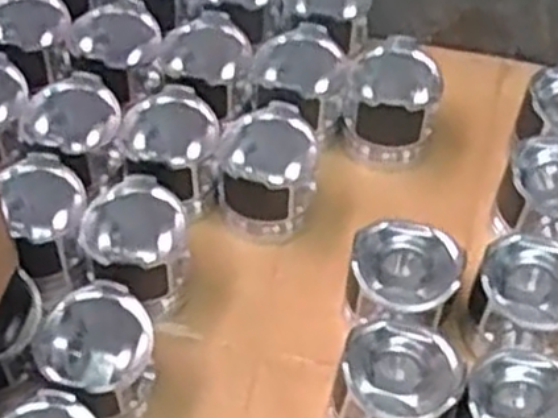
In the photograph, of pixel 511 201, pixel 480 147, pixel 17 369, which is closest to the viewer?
pixel 17 369

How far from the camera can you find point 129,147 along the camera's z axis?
786mm

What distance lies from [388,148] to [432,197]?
0.058 m

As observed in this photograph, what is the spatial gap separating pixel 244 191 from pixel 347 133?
16.2cm

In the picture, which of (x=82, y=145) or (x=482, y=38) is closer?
(x=82, y=145)

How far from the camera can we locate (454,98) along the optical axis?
93.4 cm

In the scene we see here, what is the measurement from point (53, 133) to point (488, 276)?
37.5 centimetres

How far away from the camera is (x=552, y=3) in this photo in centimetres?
90.6

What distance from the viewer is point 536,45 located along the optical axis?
953mm

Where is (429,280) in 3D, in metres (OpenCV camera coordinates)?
(0.119, 0.057, 0.748)

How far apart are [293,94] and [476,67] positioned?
237 millimetres

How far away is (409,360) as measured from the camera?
2.236ft

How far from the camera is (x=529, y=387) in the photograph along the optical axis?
2.192ft

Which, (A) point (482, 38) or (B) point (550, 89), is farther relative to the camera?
(A) point (482, 38)

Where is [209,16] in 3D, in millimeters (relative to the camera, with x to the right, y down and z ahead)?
(-63, -172, 859)

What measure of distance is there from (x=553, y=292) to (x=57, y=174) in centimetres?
39.9

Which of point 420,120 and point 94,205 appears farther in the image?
point 420,120

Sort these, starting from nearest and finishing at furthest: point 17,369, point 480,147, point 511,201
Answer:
point 17,369 → point 511,201 → point 480,147

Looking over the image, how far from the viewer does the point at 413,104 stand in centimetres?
80.5

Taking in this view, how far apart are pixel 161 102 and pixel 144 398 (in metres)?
0.257

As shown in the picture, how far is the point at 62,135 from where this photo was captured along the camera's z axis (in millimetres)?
799

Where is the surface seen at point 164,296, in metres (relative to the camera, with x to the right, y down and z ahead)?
(-0.090, 0.068, 0.733)

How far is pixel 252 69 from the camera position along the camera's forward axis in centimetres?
84.0
